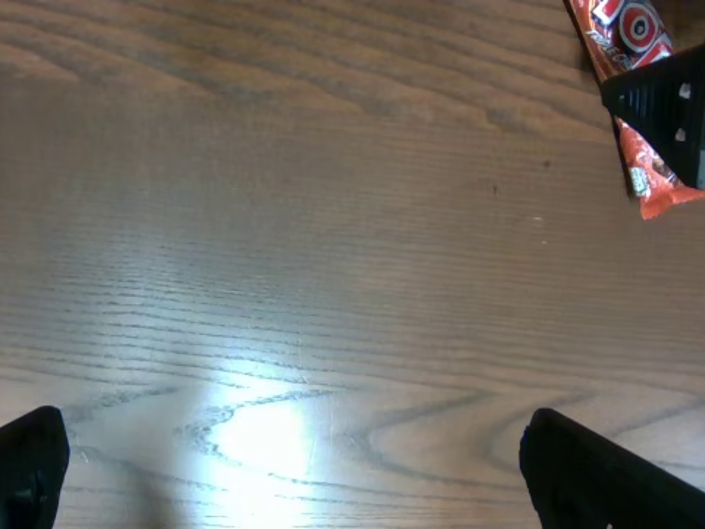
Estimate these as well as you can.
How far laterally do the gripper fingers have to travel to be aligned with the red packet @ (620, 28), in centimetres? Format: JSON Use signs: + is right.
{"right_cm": 19.0}
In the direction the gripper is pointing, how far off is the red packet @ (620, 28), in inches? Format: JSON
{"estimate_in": 9.3}
